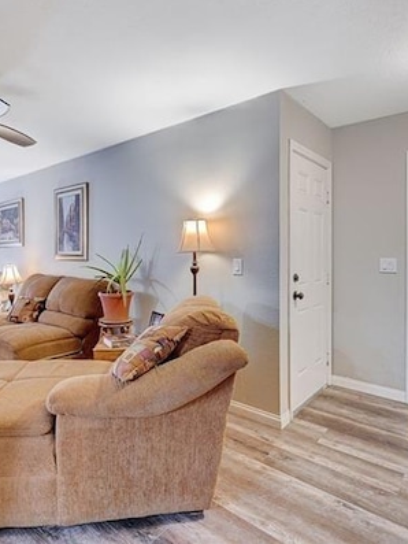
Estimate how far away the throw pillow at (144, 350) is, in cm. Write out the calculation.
Edges: (116, 380), (186, 327)
Physical size ≈ 38.1 cm
Size in the image = sqrt((186 - 116)^2 + (380 - 327)^2) = 88 px
Focal length ≈ 360 px
Depth = focal length * physical size / size in the image = 360 * 38.1 / 88 = 155.9 cm
